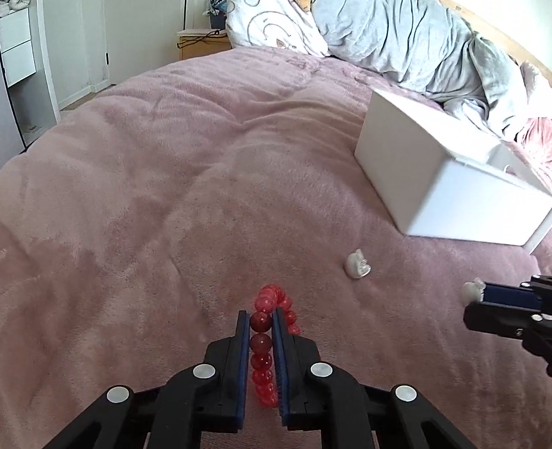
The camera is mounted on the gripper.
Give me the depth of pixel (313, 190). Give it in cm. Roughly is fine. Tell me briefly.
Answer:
The camera is separated from pixel (313, 190) by 25 cm.
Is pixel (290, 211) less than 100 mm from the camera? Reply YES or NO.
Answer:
NO
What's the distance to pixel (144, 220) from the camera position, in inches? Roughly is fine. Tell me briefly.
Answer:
From where the picture was taken, pixel (144, 220) is about 8 in away.
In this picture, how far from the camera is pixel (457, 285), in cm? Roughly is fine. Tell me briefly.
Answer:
Along the camera's viewing axis, pixel (457, 285) is 22 cm out.
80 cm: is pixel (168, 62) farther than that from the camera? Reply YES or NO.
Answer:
YES
